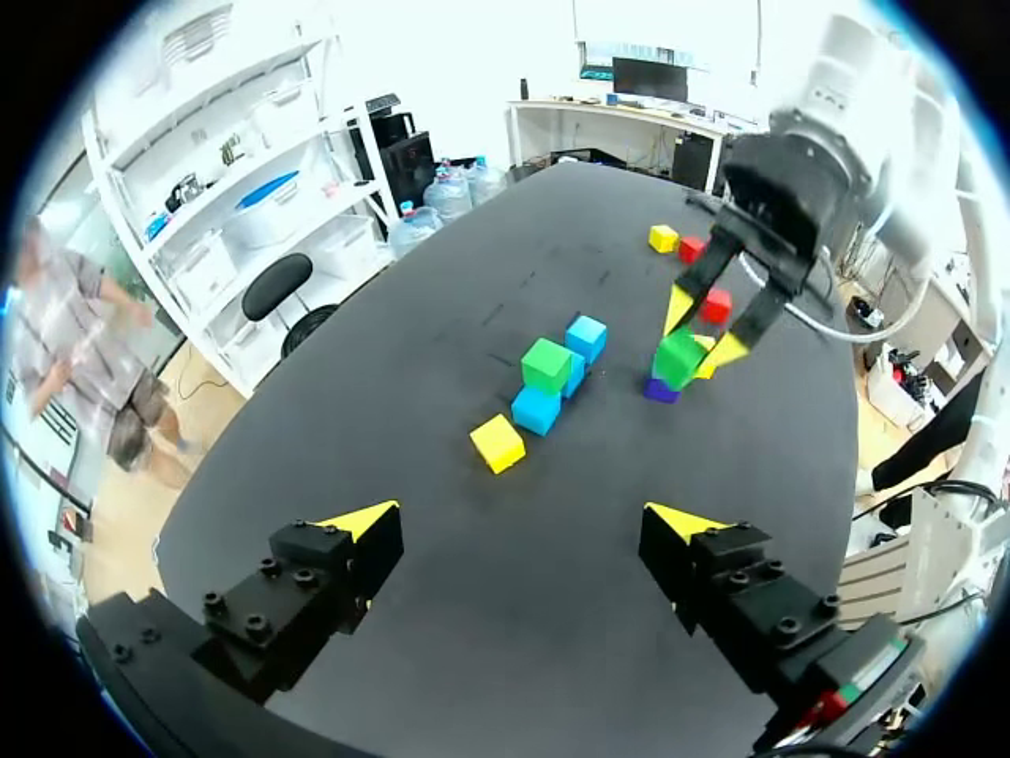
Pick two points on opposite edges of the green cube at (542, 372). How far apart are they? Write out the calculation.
True size ~ 3.8 cm
Endpoints: (535, 389), (556, 345)
Apparent size = sqrt((556 - 535)**2 + (389 - 345)**2) = 49 px
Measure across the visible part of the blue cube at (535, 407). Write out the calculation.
True size ~ 3.3 cm
Endpoints: (525, 428), (543, 393)
Apparent size = sqrt((543 - 525)**2 + (428 - 393)**2) = 39 px
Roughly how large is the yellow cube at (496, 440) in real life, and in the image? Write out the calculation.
True size ~ 3.7 cm
Endpoints: (486, 424), (512, 463)
Apparent size = sqrt((512 - 486)**2 + (463 - 424)**2) = 47 px
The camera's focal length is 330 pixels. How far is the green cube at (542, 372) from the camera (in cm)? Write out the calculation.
Depth = focal length * true size / apparent size = 330 * 3.8 / 49 = 25.6 cm
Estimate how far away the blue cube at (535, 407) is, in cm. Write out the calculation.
Depth = focal length * true size / apparent size = 330 * 3.3 / 39 = 27.9 cm
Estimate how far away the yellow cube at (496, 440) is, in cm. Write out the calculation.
Depth = focal length * true size / apparent size = 330 * 3.7 / 47 = 26.0 cm
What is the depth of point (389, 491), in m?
0.259
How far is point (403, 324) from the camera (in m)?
0.380
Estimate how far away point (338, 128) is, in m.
1.178
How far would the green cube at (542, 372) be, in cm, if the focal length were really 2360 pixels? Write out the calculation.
Depth = focal length * true size / apparent size = 2360 * 3.8 / 49 = 183.0 cm
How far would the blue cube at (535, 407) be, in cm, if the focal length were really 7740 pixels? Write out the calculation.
Depth = focal length * true size / apparent size = 7740 * 3.3 / 39 = 654.9 cm
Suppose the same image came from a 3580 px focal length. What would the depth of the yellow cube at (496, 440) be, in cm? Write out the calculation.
Depth = focal length * true size / apparent size = 3580 * 3.7 / 47 = 281.8 cm
